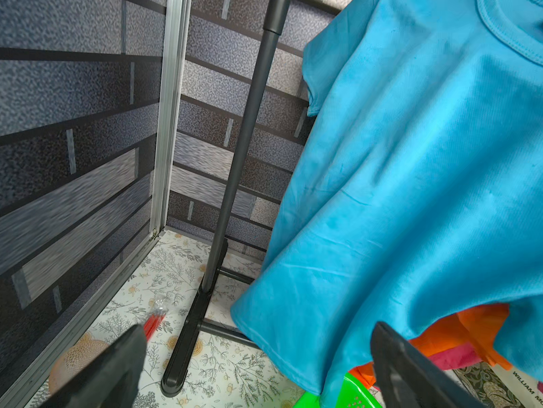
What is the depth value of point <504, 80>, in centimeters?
25 cm
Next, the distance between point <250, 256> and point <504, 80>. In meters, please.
0.68 m
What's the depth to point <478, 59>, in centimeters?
25 cm
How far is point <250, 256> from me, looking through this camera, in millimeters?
777 mm
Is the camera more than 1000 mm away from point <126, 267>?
no
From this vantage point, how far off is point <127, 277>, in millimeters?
559 mm
